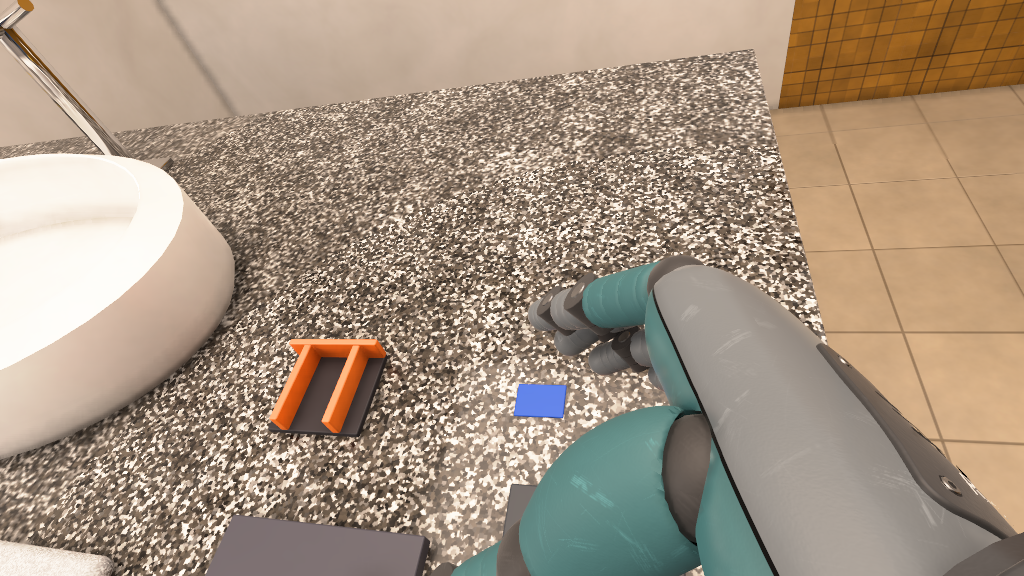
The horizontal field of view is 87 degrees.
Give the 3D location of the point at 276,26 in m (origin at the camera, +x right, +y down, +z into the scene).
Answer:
(-0.961, -1.067, 2.195)

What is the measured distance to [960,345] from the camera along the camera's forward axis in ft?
4.429

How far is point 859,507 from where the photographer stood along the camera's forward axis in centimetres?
6.9

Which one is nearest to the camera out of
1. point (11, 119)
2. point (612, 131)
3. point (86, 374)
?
point (86, 374)

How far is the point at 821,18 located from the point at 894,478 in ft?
7.399

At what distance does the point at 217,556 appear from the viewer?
49.0cm

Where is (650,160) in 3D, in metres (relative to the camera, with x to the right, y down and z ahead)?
(0.192, -0.176, 0.745)

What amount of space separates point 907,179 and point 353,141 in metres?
1.748

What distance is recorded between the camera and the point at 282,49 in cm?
227.1

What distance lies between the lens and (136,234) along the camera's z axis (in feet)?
2.087

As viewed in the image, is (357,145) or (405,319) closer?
(405,319)

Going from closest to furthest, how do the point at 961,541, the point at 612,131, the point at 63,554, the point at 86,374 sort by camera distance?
the point at 961,541, the point at 63,554, the point at 86,374, the point at 612,131

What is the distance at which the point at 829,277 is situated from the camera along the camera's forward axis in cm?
156.5

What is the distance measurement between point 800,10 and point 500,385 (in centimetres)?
193.4

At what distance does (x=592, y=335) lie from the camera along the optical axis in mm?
218

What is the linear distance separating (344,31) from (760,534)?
2451mm

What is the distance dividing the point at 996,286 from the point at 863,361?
17.18 inches

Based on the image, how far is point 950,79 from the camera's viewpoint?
1.934 meters

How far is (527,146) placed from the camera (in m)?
0.833

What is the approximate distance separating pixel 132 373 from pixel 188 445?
0.387 ft

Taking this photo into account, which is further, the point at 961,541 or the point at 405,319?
the point at 405,319

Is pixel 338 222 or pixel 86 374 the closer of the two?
pixel 86 374

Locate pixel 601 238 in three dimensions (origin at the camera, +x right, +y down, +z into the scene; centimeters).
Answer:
(11.1, -6.1, 66.8)
